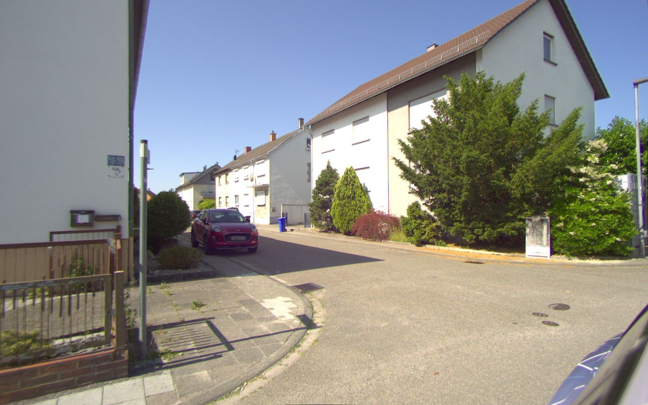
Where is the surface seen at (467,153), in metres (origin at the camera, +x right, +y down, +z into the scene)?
(4.09, -1.21, 9.25)

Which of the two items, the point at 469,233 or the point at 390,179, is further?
the point at 390,179

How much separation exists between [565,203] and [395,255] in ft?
16.3

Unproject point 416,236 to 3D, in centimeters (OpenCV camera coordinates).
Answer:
(376, 140, 1294)

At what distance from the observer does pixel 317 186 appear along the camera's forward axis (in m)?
19.5

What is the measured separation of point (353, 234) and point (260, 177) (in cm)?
1811

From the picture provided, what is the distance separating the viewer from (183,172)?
7535cm

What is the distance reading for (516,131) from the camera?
31.4 feet

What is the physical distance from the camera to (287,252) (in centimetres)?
1156

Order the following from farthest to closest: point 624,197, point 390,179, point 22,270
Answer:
1. point 390,179
2. point 624,197
3. point 22,270

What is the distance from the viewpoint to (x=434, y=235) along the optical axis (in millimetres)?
12695

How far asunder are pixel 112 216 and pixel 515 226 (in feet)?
34.4

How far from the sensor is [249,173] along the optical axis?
3595cm

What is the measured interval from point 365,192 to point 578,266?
431 inches

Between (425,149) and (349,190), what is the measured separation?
703cm

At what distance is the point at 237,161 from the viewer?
4149 cm

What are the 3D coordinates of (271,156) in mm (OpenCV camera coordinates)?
(-4477, -3808, 31372)

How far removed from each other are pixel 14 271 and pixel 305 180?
91.3 feet

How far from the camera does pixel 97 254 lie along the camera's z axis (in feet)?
20.8

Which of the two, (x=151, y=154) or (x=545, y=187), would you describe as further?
(x=545, y=187)

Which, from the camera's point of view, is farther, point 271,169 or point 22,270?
point 271,169

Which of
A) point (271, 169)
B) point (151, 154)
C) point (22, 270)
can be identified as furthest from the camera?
point (271, 169)

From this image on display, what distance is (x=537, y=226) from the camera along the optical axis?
9773 millimetres
